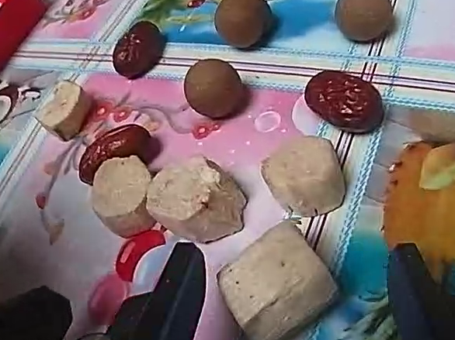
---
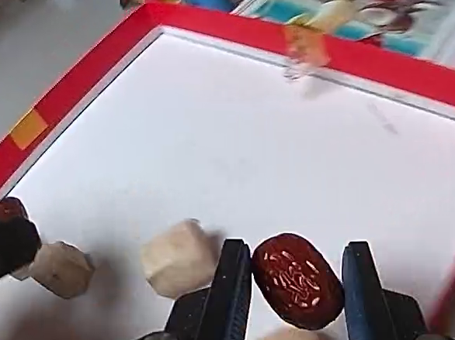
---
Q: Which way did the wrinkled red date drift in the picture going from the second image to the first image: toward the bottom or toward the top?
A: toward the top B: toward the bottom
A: A
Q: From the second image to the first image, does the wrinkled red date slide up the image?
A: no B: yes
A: B
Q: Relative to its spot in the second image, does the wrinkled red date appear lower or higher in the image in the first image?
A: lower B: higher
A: B
